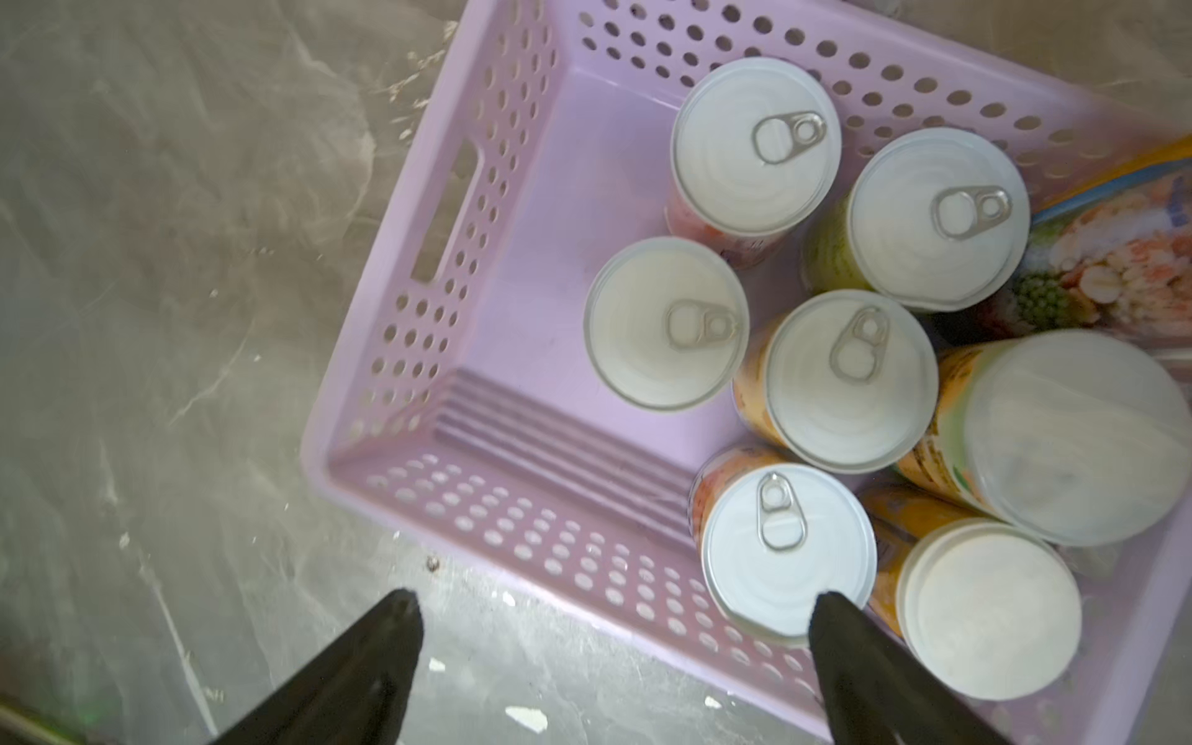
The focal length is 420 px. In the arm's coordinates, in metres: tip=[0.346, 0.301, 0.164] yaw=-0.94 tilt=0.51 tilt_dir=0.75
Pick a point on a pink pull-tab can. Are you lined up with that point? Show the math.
Pink pull-tab can: pixel (755, 138)
Going straight down, the gripper lands at: (629, 475)
Error right in the picture: about 0.058 m
Error up in the picture: about 0.154 m
Picture right, in the arm's axes = (cos(yaw), sin(yaw)) = (cos(-0.94), sin(-0.94)) = (0.590, -0.808)
Picture up, in the arm's axes = (-sin(yaw), cos(yaw)) = (0.808, 0.590)
Move = error right * picture right + error up * picture up = 0.058 * (0.590, -0.808) + 0.154 * (0.808, 0.590) = (0.159, 0.044) m
Goal = tip + move = (0.346, 0.301) + (0.159, 0.044) = (0.505, 0.345) m
Length of the move = sqrt(0.159^2 + 0.044^2) = 0.165 m
Lined up (within 0.02 m)? 0.165 >= 0.02, so no
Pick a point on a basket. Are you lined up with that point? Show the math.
Basket: pixel (474, 438)
Going straight down, the gripper lands at: (629, 475)
Error right in the picture: about -0.096 m
Error up in the picture: about 0.019 m
Picture right, in the arm's axes = (cos(yaw), sin(yaw)) = (cos(-0.94), sin(-0.94)) = (0.590, -0.808)
Picture up, in the arm's axes = (-sin(yaw), cos(yaw)) = (0.808, 0.590)
Move = error right * picture right + error up * picture up = -0.096 * (0.590, -0.808) + 0.019 * (0.808, 0.590) = (-0.041, 0.089) m
Goal = tip + move = (0.346, 0.301) + (-0.041, 0.089) = (0.305, 0.390) m
Length of the move = sqrt((-0.041)^2 + 0.089^2) = 0.098 m
Lined up (within 0.02 m)? 0.098 >= 0.02, so no
